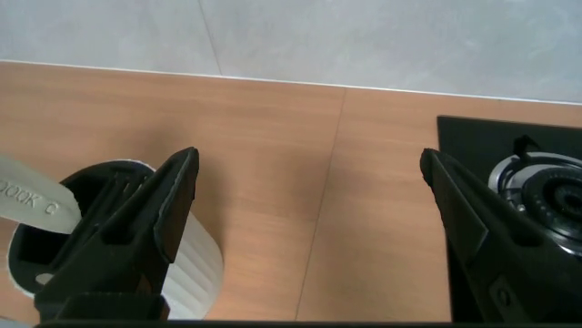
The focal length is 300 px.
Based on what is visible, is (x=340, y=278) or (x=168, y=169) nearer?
(x=168, y=169)

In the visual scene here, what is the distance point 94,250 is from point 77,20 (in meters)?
0.945

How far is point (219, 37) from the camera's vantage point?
2.324 ft

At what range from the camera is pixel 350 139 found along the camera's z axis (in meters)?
0.596

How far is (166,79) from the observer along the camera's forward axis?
2.695 feet

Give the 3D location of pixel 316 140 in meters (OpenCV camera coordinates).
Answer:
(0.055, -0.046, 0.617)

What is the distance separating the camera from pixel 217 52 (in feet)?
2.427

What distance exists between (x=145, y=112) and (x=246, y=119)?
267 millimetres

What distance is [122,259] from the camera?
0.231 feet

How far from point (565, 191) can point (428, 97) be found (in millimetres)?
291

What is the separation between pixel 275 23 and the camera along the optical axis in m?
0.639

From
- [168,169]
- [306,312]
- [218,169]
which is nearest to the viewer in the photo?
[168,169]

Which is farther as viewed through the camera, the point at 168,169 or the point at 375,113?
the point at 375,113

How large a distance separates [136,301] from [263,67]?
724 mm

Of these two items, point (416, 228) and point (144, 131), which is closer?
point (416, 228)

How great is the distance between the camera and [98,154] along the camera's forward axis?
64.9cm

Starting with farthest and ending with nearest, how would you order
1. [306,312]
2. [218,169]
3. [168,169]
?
[218,169]
[306,312]
[168,169]

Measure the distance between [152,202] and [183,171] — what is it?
1.8cm

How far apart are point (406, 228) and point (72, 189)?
0.463m

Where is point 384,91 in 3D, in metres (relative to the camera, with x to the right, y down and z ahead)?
(0.207, -0.158, 0.654)

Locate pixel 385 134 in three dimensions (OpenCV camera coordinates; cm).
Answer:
(18.7, -5.7, 58.7)

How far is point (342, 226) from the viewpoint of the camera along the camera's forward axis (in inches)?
19.54

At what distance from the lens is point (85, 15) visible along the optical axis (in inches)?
29.55
